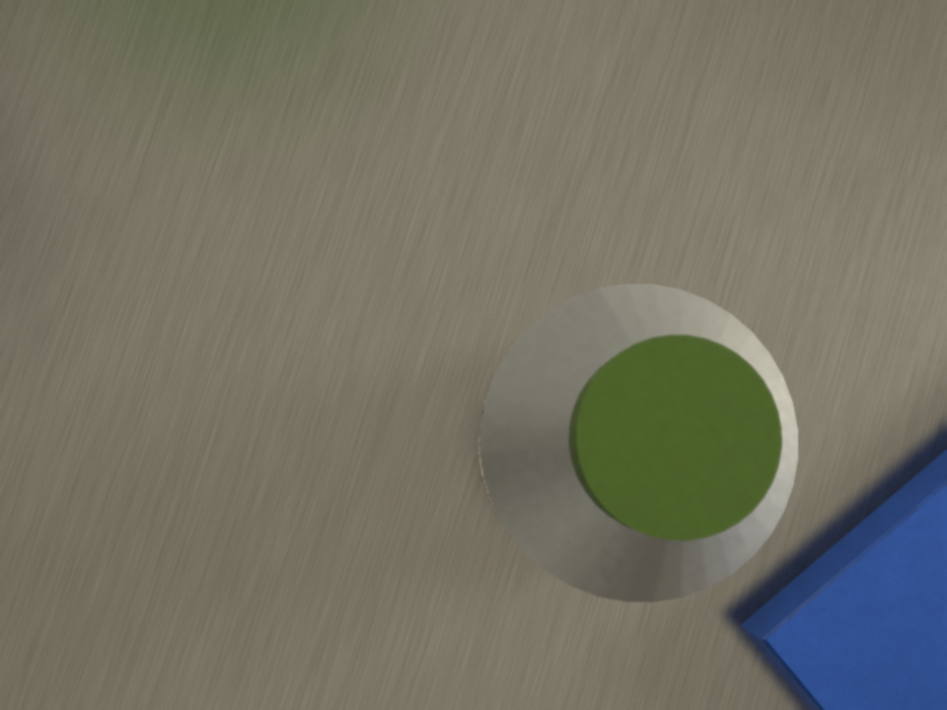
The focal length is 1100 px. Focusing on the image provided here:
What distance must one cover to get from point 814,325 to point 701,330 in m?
0.114

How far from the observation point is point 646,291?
198 mm

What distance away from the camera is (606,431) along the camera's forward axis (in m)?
0.160

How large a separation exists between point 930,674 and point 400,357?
150 millimetres

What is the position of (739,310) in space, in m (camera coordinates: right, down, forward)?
(0.070, -0.012, 0.290)

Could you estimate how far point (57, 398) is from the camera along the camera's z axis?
0.946 ft

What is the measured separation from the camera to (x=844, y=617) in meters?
0.261

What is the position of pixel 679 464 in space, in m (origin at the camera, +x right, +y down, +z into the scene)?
(0.030, 0.016, 0.160)

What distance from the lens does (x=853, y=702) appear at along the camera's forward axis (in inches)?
10.20

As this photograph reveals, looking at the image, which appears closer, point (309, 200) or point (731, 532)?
point (731, 532)

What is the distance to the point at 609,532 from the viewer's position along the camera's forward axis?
0.179 metres

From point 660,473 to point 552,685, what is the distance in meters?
0.139

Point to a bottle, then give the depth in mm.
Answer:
(638, 443), 160 mm

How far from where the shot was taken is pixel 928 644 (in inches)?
10.25

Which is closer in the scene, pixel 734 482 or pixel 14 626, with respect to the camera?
pixel 734 482

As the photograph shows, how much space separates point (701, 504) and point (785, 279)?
0.147 meters

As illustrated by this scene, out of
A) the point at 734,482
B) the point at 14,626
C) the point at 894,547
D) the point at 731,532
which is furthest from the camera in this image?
the point at 14,626

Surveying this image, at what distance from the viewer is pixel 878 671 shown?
0.852ft
